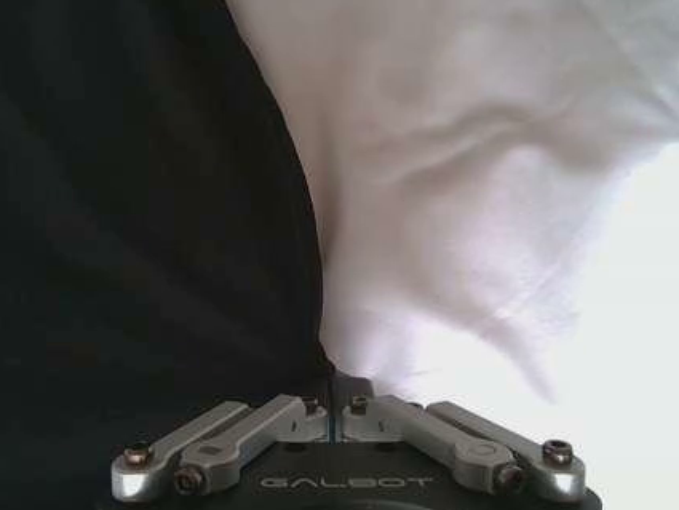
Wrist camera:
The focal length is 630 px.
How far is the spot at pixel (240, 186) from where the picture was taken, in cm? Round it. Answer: That's 26 cm.
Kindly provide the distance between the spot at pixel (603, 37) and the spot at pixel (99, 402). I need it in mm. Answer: Just about 252 mm.
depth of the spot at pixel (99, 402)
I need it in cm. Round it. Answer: Maybe 24 cm.
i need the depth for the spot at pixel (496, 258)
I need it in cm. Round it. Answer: It's roughly 25 cm from the lens.
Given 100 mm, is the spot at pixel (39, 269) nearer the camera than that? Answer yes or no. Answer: No.
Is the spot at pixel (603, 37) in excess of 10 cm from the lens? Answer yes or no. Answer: Yes.
